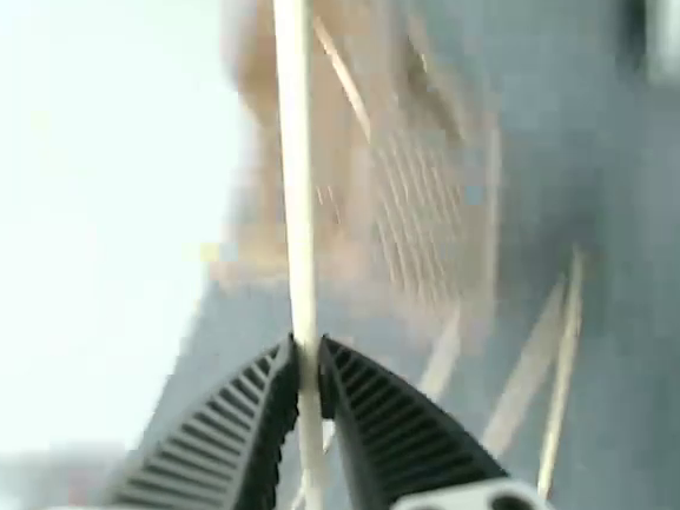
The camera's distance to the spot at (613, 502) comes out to 10.8 inches.
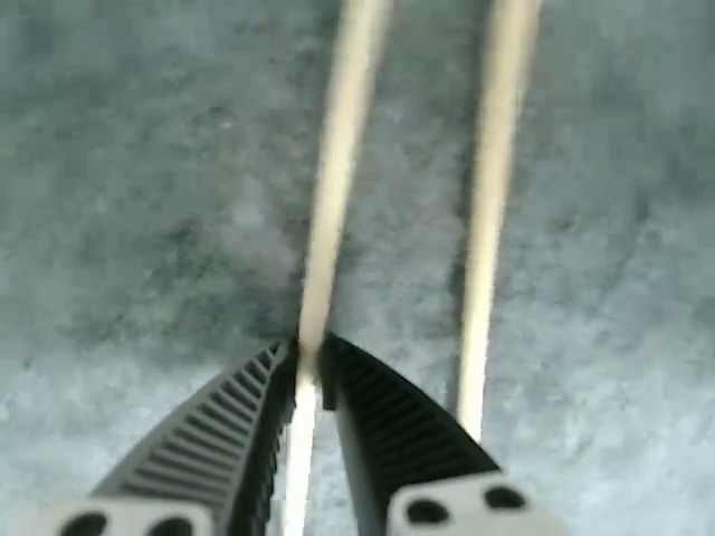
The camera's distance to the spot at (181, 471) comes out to 3.3 inches.
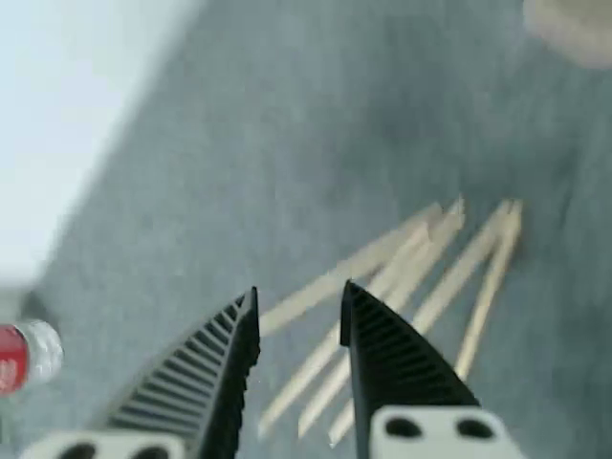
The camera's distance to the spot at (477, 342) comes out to 10.4 inches.
